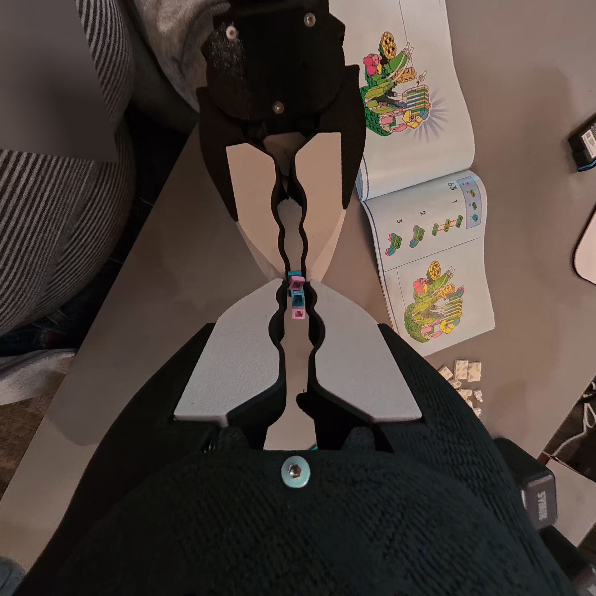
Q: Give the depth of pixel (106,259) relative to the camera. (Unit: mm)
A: around 266 mm
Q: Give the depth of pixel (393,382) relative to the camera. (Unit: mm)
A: around 73 mm
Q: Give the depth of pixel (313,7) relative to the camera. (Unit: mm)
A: around 124 mm
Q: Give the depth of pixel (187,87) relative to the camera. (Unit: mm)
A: around 198 mm
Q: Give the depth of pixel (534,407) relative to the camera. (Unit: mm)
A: around 337 mm
